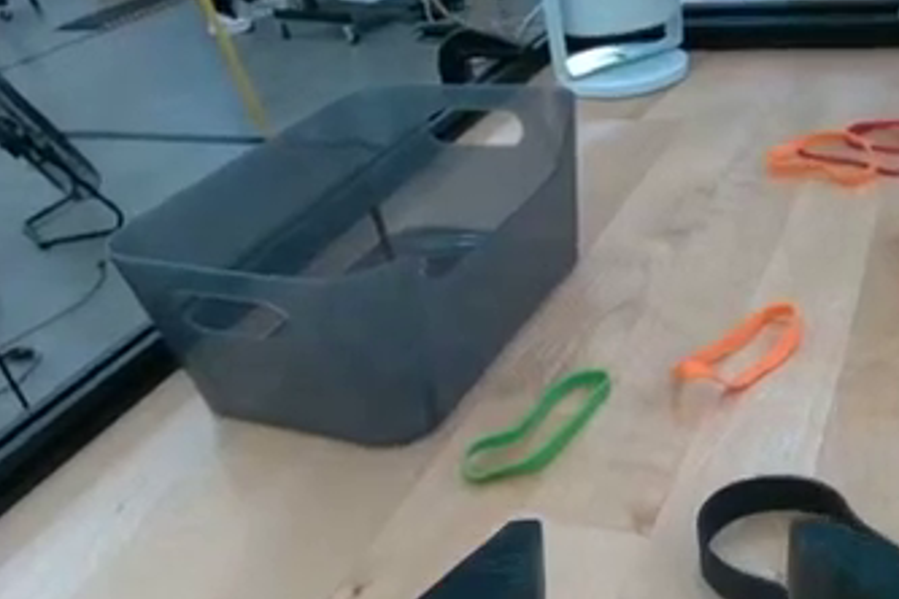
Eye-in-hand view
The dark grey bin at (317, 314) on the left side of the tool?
yes
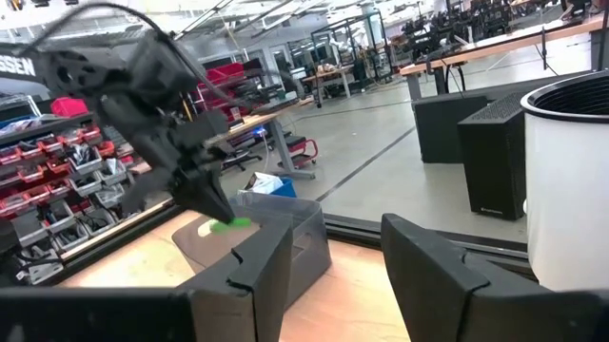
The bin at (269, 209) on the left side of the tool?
yes
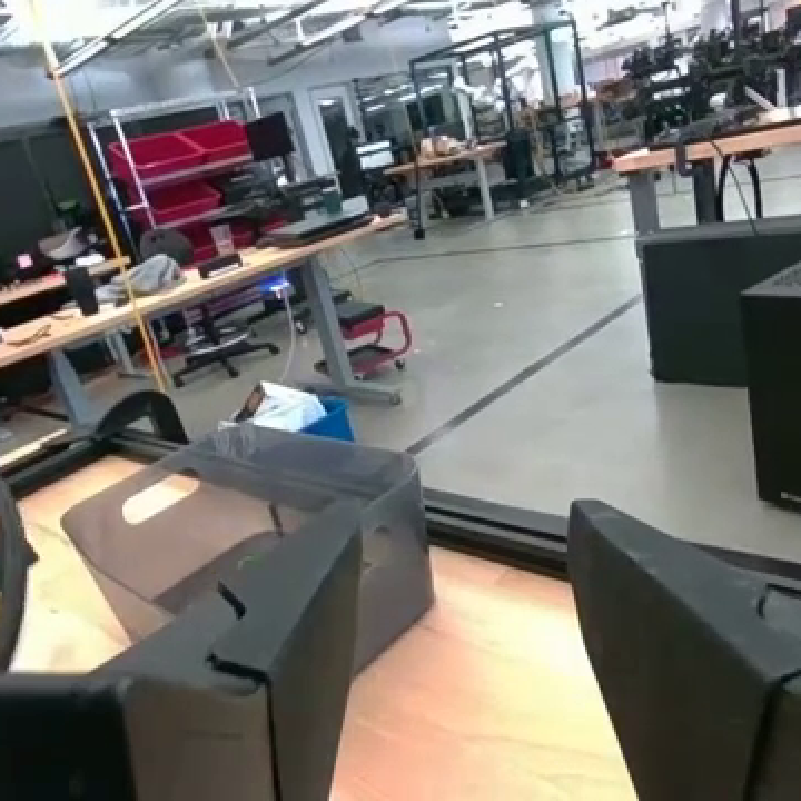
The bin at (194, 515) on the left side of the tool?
yes
